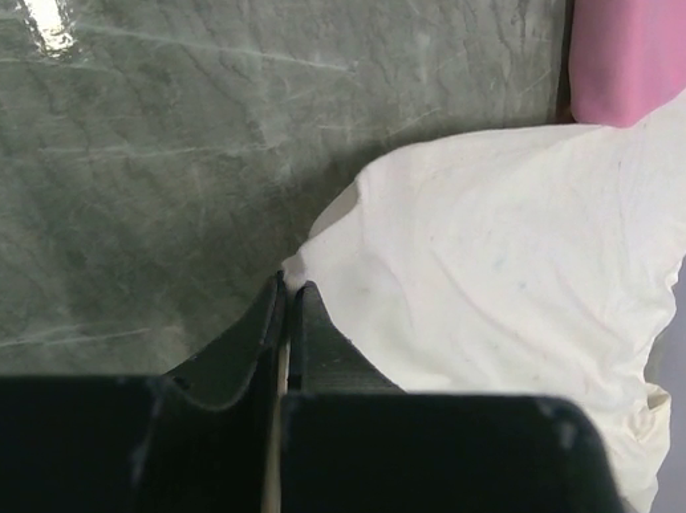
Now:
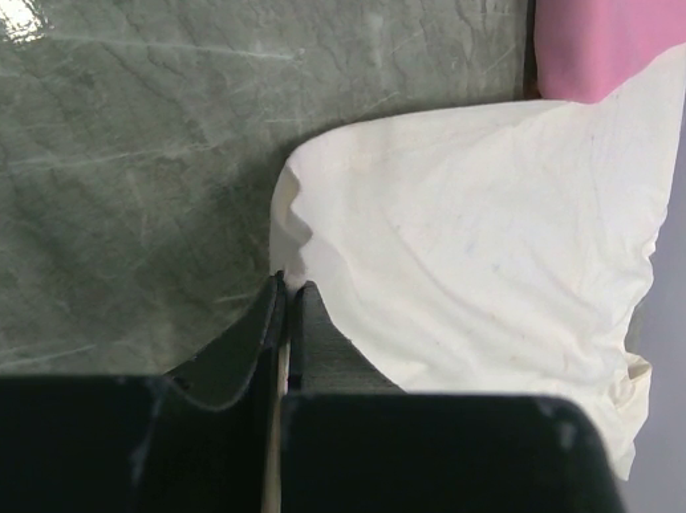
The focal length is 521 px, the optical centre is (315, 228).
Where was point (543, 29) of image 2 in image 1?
[578, 56]
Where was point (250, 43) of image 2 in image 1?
[310, 53]
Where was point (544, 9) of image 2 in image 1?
[580, 37]
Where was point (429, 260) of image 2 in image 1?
[459, 272]
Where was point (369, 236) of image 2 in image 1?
[405, 244]
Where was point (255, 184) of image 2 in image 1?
[304, 186]
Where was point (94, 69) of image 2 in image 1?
[172, 68]
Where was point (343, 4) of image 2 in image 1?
[395, 22]
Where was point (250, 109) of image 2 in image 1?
[305, 114]
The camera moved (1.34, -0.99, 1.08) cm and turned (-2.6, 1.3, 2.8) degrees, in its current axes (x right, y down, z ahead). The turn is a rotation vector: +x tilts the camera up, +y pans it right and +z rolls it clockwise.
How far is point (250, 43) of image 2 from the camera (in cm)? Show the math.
In image 1: (310, 53)
Lens distortion: small
Corrected for the turn = (310, 53) rotated by (2.6, -1.3, -2.8) degrees = (289, 27)
Shift in x = 289 - 250 = 39 px
Pixels from centre = 289 - 315 = -26 px
Depth = (focal length * move right - pixels from centre * move ahead) / shift = (521 * 1.34 - (-26) * 1.08) / 39 = (698.14 - (-28.08)) / 39 = 726.22 / 39 = 18.6 cm
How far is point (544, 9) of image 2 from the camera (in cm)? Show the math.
In image 1: (580, 37)
Lens distortion: small
Corrected for the turn = (580, 37) rotated by (2.6, -1.3, -2.8) degrees = (560, -1)
Shift in x = 560 - 544 = 16 px
Pixels from centre = 560 - 315 = 245 px
Depth = (focal length * move right - pixels from centre * move ahead) / shift = (521 * 1.34 - 245 * 1.08) / 16 = (698.14 - 264.6) / 16 = 433.54 / 16 = 27.1 cm
